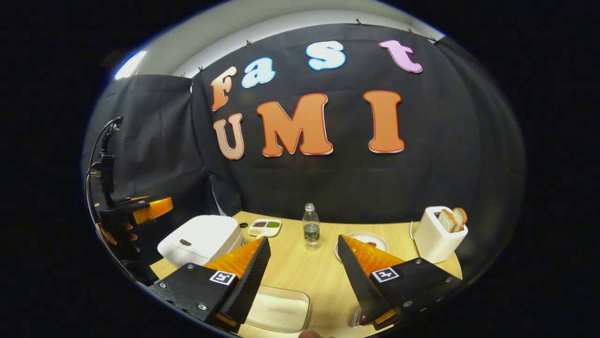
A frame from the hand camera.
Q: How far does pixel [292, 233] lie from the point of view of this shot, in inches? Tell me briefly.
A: The camera is separated from pixel [292, 233] by 25.4 in.
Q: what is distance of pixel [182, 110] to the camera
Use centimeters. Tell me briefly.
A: Pixel [182, 110] appears at a camera distance of 68.4 cm.
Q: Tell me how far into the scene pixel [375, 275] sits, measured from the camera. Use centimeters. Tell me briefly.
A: Pixel [375, 275] appears at a camera distance of 6.2 cm.
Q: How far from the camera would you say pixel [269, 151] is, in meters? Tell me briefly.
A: Seen from the camera, pixel [269, 151] lies at a depth of 0.734 m.
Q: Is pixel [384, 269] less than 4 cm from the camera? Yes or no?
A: No
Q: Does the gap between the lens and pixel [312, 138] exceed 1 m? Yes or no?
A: No
